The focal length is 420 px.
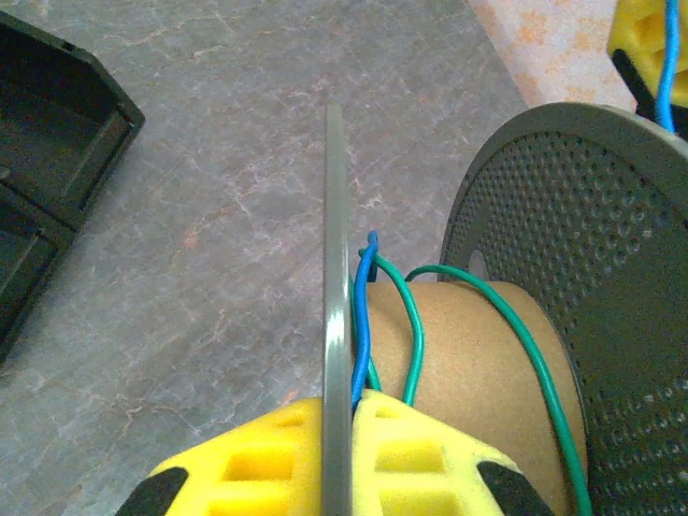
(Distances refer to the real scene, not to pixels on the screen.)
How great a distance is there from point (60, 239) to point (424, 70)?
494 mm

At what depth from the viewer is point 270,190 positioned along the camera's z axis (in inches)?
17.12

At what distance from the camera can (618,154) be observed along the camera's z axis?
112mm

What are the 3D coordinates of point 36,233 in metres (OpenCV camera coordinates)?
(-0.216, -0.018, 0.299)

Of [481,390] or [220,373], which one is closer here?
[481,390]

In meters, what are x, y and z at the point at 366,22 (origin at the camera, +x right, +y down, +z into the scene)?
(0.037, -0.321, 0.568)

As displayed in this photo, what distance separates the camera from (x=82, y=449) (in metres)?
0.31

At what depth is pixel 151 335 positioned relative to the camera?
0.35m

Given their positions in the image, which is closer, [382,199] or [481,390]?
[481,390]

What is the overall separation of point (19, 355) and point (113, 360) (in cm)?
6.3

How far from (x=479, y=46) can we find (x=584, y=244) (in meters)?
0.64

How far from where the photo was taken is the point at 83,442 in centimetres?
31.0

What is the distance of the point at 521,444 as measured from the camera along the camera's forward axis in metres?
0.12

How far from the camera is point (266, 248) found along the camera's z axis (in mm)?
414

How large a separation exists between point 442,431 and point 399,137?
0.50m

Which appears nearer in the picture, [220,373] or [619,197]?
[619,197]

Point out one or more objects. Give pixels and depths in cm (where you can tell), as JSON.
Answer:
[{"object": "green cable", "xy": [414, 324]}, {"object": "brown core", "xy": [473, 344], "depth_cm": 13.2}, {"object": "blue cable", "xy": [364, 312]}]

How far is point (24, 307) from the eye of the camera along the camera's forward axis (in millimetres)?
294
